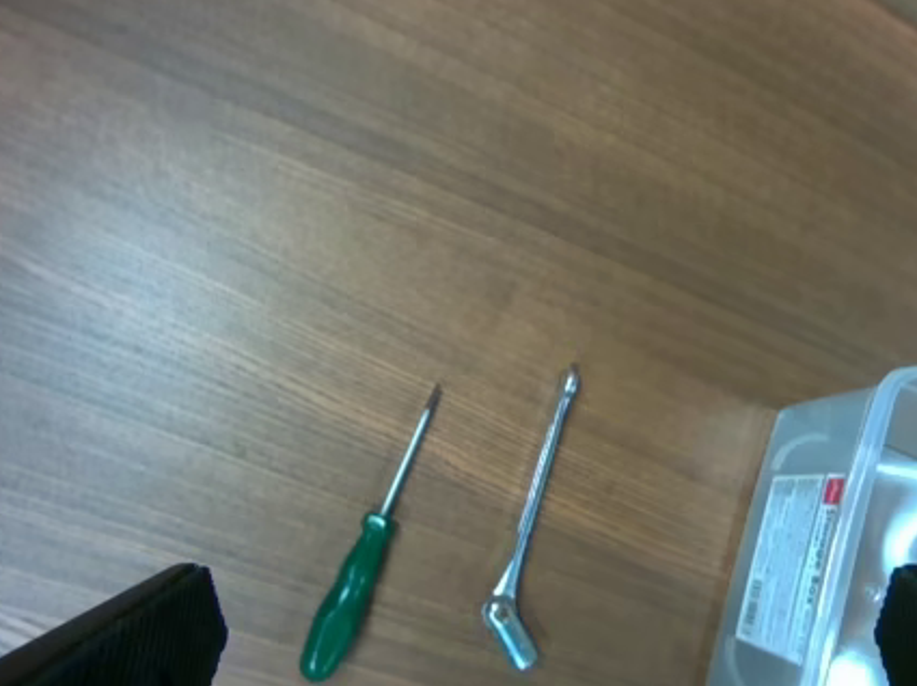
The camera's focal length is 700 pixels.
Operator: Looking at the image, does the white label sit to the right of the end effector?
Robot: yes
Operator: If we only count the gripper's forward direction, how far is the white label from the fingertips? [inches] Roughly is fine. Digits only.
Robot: 7
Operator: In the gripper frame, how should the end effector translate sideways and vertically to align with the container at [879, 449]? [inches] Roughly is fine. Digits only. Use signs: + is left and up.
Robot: -5, -4
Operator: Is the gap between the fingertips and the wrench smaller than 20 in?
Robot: yes
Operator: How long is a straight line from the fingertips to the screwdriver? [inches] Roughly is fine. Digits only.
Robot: 10
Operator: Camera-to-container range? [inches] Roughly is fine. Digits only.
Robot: 11
